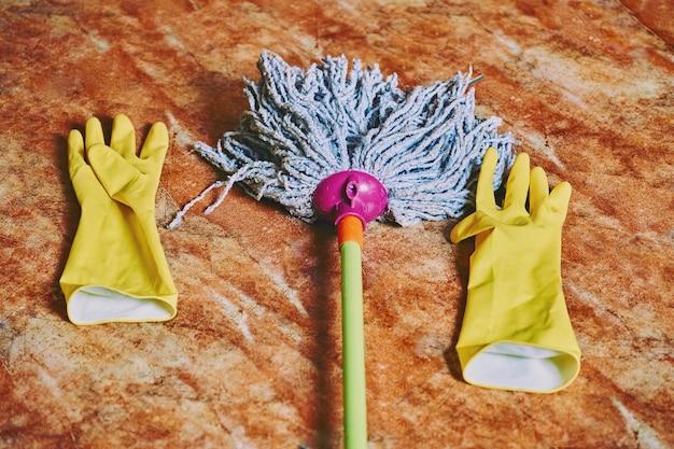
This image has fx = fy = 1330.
> how big is the mop head lengthwise
I need it in feet.
~1.3 ft.
> the pink plastic mop holder, width
I need it in feet.
~0.3 ft.
> Compute the norm of the vector from the glove finger @ (487,181) to the yellow rubber glove @ (516,284). I need it in feet.
~0.5 ft.
